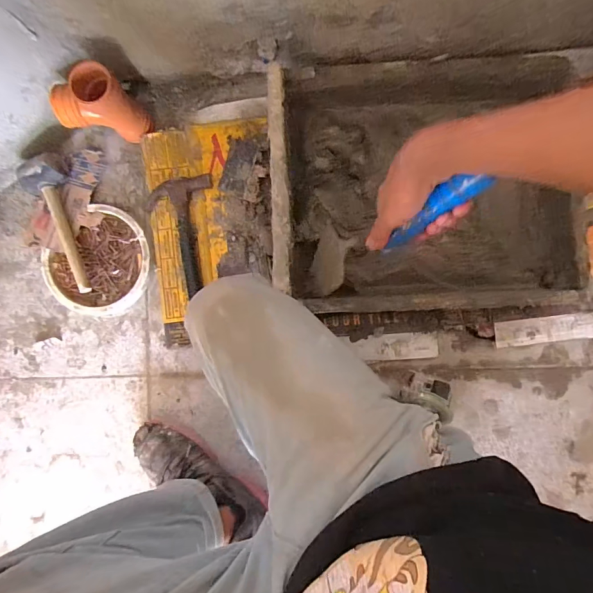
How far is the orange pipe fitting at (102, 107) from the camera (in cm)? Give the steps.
Edges: (72, 67), (139, 143)
Actual size parallel to the image plane ≈ 16.7 cm
Size in pixels = √((139 - 72)² + (143 - 67)²) = 101 px
Focal length ≈ 380 px
Depth = focal length × actual size / size in pixels = 380 × 16.7 / 101 = 62.8 cm
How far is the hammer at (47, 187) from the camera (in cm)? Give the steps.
Edges: (20, 164), (91, 291)
Actual size parallel to the image plane ≈ 25.8 cm
Size in pixels = √((91 - 20)² + (291 - 164)²) = 145 px
Depth = focal length × actual size / size in pixels = 380 × 25.8 / 145 = 67.6 cm
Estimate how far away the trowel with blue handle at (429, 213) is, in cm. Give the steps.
Edges: (316, 289), (489, 176)
Actual size parallel to the image plane ≈ 24.6 cm
Size in pixels = √((489 - 316)² + (289 - 176)²) = 207 px
Depth = focal length × actual size / size in pixels = 380 × 24.6 / 207 = 45.2 cm
